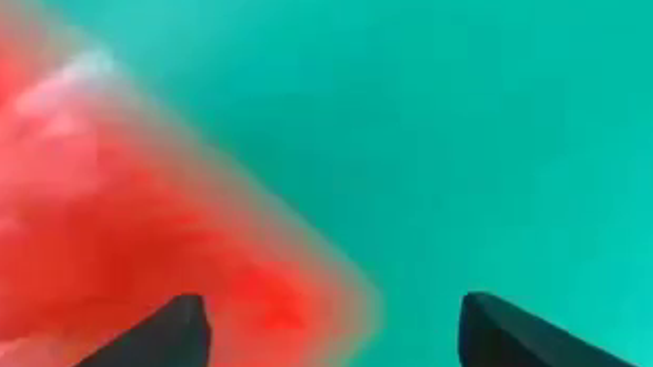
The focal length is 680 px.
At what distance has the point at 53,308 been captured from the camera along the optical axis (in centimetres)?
17.8

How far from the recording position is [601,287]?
23.2 cm

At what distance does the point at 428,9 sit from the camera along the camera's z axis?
21.5 centimetres

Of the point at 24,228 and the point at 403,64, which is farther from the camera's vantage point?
the point at 403,64

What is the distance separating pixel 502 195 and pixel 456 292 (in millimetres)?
34

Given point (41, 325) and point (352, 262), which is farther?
point (352, 262)

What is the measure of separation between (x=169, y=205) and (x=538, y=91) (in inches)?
4.83

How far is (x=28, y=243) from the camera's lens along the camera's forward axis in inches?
6.95

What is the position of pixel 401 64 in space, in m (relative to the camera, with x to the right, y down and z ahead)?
(0.022, -0.036, 0.212)

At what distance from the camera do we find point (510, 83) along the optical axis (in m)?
0.223

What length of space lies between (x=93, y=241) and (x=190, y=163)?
0.034m

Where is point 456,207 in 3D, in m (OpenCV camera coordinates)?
(0.040, 0.008, 0.217)

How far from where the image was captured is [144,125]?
188 millimetres

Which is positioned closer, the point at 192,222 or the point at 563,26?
the point at 192,222

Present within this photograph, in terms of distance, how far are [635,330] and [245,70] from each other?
0.513 feet

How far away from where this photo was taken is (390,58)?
0.211 meters

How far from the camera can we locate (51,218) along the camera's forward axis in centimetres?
17.9

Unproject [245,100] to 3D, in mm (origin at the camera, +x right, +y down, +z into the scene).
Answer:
(-24, -24, 197)

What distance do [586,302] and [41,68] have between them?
184 mm

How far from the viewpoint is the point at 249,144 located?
7.76 inches

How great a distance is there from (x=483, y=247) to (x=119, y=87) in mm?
121
